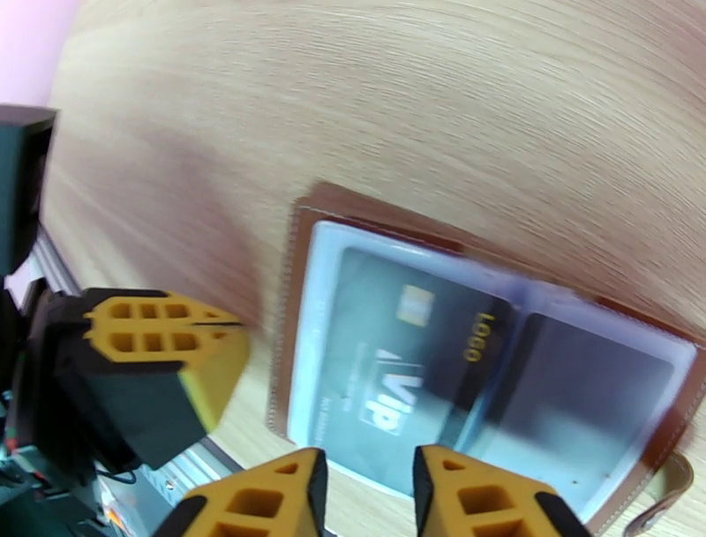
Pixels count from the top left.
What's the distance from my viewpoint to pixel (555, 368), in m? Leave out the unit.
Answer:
0.094
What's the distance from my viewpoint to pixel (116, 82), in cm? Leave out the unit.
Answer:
18.0
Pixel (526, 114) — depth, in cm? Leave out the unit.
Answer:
9.3
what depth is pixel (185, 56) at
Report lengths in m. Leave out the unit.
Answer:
0.146
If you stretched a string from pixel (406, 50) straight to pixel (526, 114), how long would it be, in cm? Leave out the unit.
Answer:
4.4
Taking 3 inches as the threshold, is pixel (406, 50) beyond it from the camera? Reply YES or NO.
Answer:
YES
